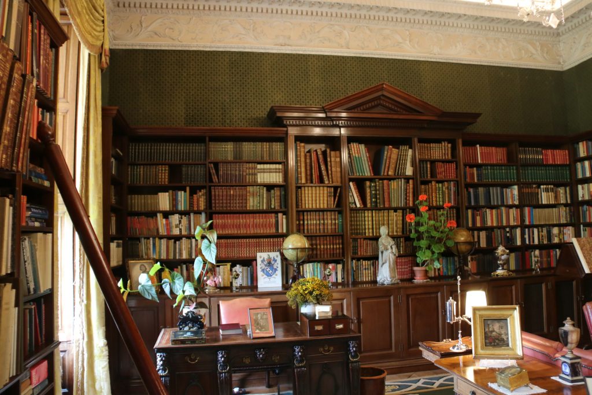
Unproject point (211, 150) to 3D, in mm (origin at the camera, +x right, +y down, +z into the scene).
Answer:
(-954, -528, 5246)

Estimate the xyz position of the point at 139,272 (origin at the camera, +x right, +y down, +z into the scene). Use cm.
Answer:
(-155, 74, 463)

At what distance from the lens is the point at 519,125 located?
644 centimetres

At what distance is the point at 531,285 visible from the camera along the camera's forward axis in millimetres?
5488

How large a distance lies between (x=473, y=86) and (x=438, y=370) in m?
3.74

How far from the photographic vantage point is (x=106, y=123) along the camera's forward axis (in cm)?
446

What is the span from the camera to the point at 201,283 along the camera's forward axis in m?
3.89

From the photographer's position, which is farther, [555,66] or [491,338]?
[555,66]

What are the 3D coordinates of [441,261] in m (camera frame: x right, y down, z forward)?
(1.75, 0.77, 5.61)

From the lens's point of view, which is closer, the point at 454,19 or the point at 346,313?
the point at 346,313

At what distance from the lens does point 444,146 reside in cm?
575

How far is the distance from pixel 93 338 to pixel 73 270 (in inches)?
22.8

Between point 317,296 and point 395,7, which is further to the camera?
point 395,7

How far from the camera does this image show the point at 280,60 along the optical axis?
577cm

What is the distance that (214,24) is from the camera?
18.6ft

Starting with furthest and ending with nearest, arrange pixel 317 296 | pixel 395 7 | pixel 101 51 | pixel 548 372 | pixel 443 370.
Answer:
pixel 395 7 > pixel 443 370 > pixel 101 51 > pixel 317 296 > pixel 548 372

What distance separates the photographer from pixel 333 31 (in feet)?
19.5

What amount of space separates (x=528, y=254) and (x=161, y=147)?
15.8 ft

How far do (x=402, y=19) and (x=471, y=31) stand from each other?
104 centimetres

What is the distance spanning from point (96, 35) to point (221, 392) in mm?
3062

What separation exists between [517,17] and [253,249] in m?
4.75

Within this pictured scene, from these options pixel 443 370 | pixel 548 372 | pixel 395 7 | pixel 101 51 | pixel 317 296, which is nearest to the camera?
pixel 548 372

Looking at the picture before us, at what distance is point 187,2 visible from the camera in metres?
5.54
